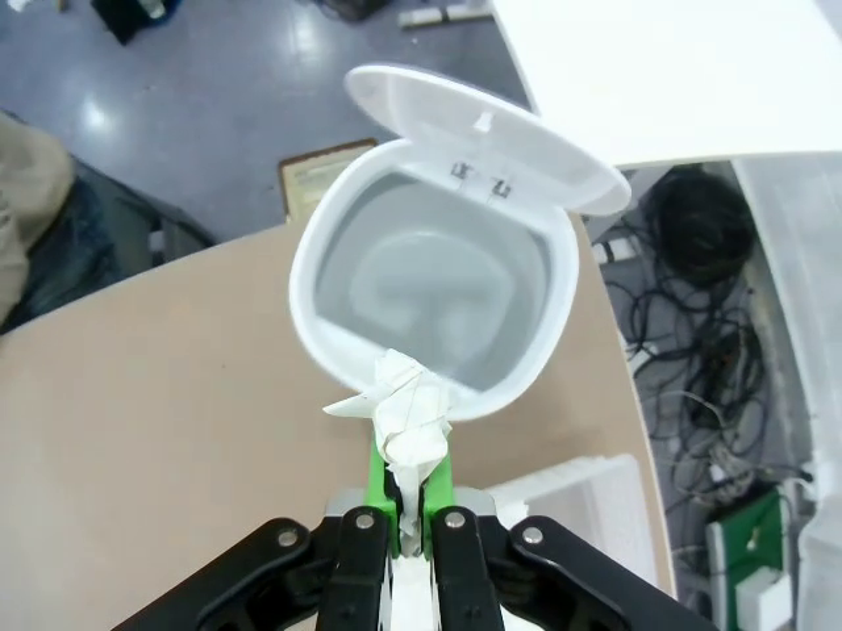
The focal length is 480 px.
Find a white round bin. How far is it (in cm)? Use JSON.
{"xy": [437, 255], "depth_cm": 33.0}
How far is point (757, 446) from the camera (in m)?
1.178
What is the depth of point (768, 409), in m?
1.195
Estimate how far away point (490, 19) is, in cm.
141.7
